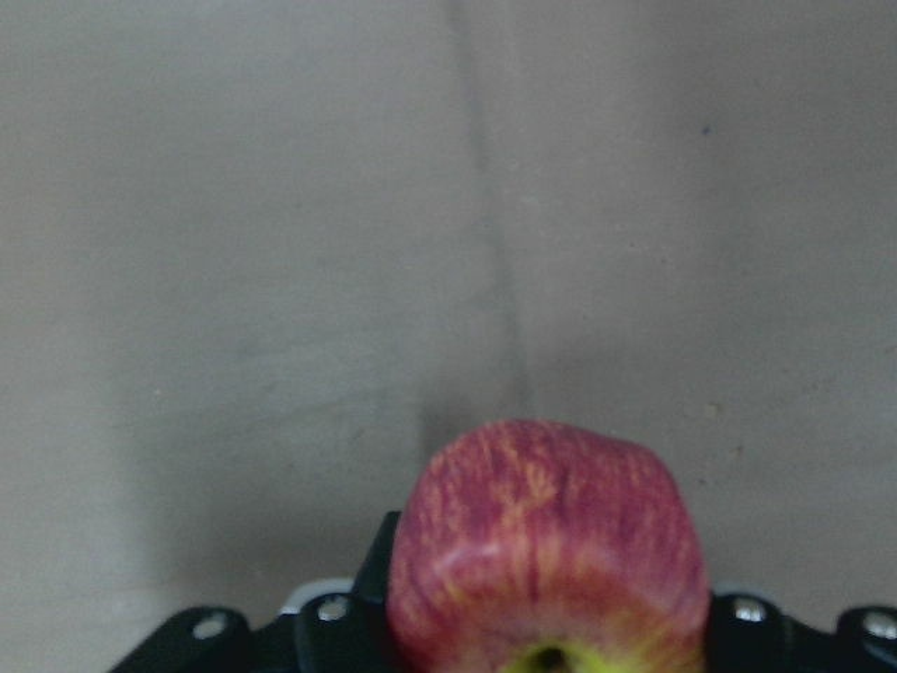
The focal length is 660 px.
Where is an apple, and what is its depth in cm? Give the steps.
Pixel: (547, 550)
Edges: (394, 546), (698, 546)
Size in pixels = 698 - 394 = 304 px
Physical size: about 5.4 cm
Depth = focal length * physical size / size in pixels = 660 * 5.4 / 304 = 11.7 cm
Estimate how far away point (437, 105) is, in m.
0.174
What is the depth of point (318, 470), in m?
0.183
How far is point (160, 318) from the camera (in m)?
0.181
